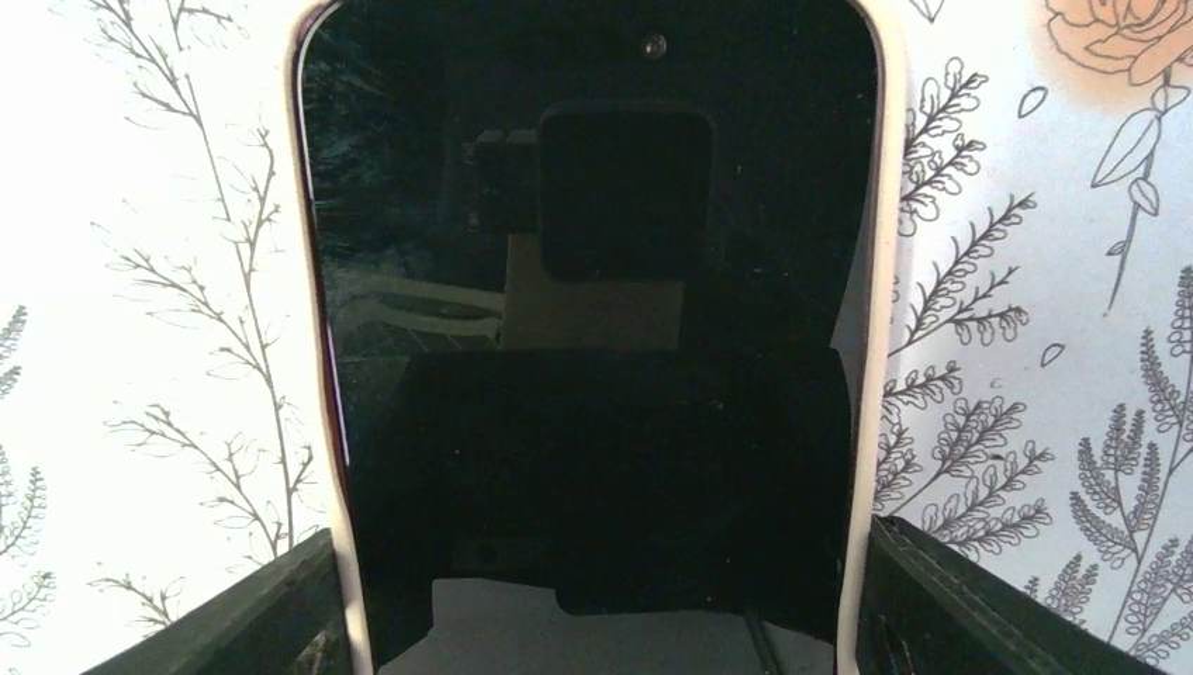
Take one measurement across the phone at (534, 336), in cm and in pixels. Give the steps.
Real size ≈ 7.9 cm
Endpoints: (325, 336), (885, 336)
Size in the image = 885 − 325 = 560 px
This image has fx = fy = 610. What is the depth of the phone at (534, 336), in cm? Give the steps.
Distance = focal length × real size ÷ size in the image = 610 × 7.9 ÷ 560 = 8.6 cm
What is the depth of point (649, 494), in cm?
8.9
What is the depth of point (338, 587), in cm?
7.7
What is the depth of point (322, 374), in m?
0.086
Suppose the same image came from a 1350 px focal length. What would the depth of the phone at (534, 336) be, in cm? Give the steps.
Distance = focal length × real size ÷ size in the image = 1350 × 7.9 ÷ 560 = 19.0 cm
